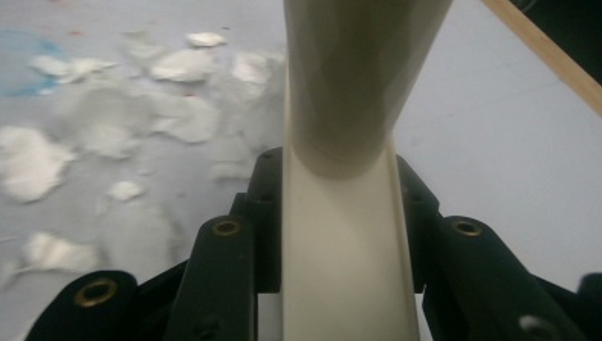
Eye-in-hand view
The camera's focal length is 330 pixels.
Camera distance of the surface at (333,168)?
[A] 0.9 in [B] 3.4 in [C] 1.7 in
[B]
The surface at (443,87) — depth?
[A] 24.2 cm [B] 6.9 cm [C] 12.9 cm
[A]
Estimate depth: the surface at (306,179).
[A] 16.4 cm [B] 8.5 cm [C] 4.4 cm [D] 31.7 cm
[B]
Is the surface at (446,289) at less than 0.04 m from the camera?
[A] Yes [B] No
[B]
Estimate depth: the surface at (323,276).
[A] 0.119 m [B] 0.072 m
[B]
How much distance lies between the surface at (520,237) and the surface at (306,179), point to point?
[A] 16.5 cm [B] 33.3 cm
[A]
